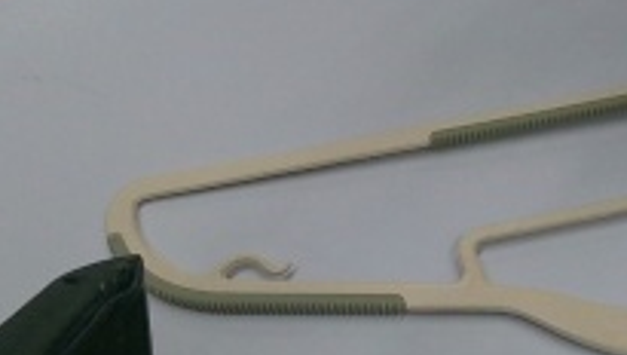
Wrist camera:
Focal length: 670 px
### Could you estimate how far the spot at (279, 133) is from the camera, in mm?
296 millimetres.

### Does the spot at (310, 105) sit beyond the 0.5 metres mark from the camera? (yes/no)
No.

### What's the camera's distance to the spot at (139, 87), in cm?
33.4 centimetres.

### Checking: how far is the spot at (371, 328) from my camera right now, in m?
0.219 metres.

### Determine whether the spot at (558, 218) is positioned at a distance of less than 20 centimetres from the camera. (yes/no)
No.

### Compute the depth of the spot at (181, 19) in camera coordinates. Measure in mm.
372 millimetres.

